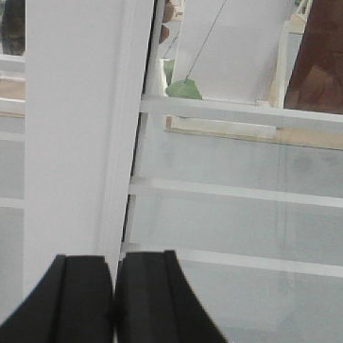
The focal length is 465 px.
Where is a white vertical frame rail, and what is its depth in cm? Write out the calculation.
Position in the image: (74, 101)
Opposite edges: (25, 125), (136, 127)
Size in pixels = sqrt((136 - 25)^2 + (127 - 125)^2) = 111 px
True size: about 8.0 cm
Depth = focal length * true size / size in pixels = 465 * 8.0 / 111 = 33.5 cm
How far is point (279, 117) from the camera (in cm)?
37.7
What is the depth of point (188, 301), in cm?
9.7
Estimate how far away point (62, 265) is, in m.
0.112
